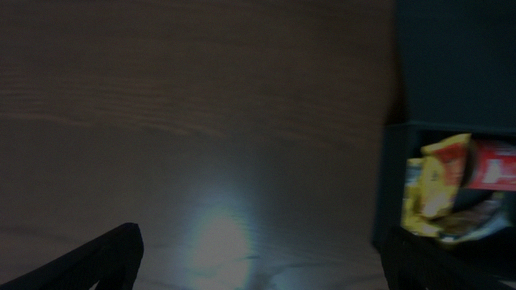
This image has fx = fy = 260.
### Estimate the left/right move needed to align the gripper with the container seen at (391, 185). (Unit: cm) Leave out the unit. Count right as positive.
17.7

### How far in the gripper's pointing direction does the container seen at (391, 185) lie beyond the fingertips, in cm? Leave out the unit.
22.0

